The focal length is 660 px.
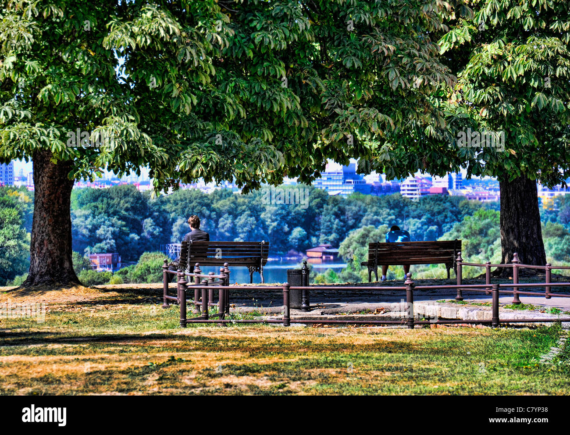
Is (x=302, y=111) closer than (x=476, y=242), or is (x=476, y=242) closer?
(x=302, y=111)

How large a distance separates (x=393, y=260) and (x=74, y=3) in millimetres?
10070

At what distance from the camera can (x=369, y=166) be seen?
18.7 m

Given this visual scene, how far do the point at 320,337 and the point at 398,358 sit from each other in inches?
71.4

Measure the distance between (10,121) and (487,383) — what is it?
36.8ft

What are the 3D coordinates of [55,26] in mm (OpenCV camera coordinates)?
(-4635, -3872, 13406)

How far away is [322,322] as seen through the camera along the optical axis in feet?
33.2

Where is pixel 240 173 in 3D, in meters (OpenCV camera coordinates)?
(-0.89, -0.88, 13.41)

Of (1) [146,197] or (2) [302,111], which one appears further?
(1) [146,197]

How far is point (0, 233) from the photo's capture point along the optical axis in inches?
2398

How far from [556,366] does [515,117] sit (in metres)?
11.3

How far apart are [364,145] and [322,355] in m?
8.94

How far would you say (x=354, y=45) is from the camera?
14.5m

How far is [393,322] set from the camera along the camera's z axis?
1017 cm

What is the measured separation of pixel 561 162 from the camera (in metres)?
19.3

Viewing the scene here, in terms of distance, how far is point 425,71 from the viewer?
1491cm

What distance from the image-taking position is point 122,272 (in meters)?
65.7

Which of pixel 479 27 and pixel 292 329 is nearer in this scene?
pixel 292 329

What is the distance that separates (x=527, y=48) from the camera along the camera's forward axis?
653 inches

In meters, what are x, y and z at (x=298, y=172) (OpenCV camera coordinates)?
(0.41, -1.32, 19.50)

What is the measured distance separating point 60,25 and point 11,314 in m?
5.78
